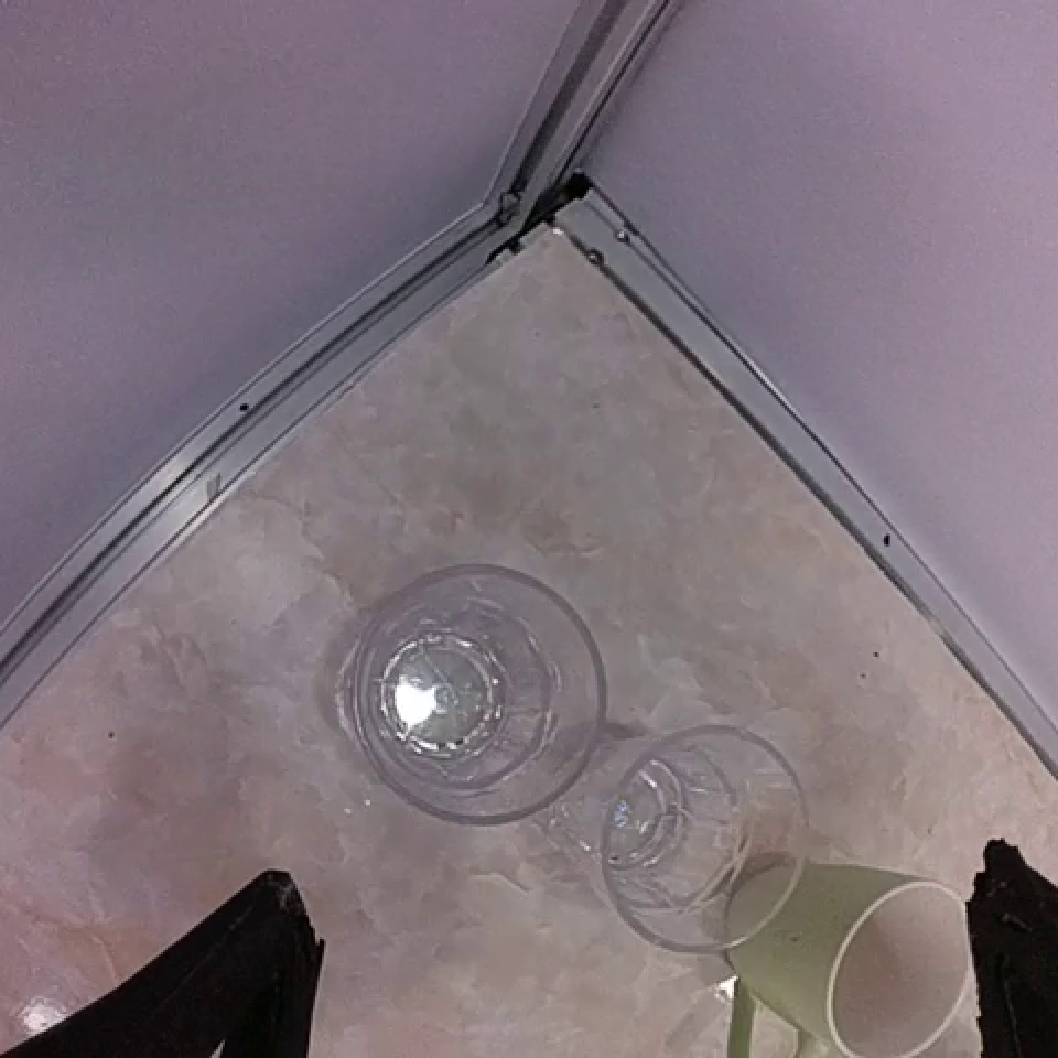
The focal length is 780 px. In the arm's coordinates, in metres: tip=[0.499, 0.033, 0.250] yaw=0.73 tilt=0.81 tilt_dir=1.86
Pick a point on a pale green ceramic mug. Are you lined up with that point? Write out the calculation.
Pale green ceramic mug: at (902, 975)
Spot straight below the gripper: (401, 788)
Error right in the picture: about 0.207 m
Error up in the picture: about -0.097 m
Picture right, in the arm's axes = (cos(yaw), sin(yaw)) = (cos(0.73), sin(0.73)) = (0.745, 0.667)
Picture up, in the arm's axes = (-sin(yaw), cos(yaw)) = (-0.667, 0.745)
Move = error right * picture right + error up * picture up = 0.207 * (0.745, 0.667) + (-0.097) * (-0.667, 0.745) = (0.219, 0.066) m
New position = tip + move = (0.499, 0.033) + (0.219, 0.066) = (0.718, 0.099) m
Length of the move = sqrt(0.219^2 + 0.066^2) = 0.229 m
Lined up (within 0.02 m)? 0.229 >= 0.02, so no
